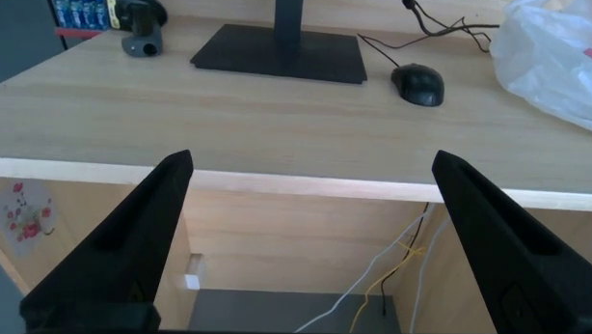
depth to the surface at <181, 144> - 25.7 centimeters
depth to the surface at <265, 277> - 101.9 centimeters
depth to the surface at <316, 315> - 100.8 centimeters
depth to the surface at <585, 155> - 29.6 centimeters
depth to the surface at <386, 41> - 52.1 centimeters
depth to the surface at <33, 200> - 32.2 centimeters
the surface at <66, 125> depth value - 26.6 centimeters
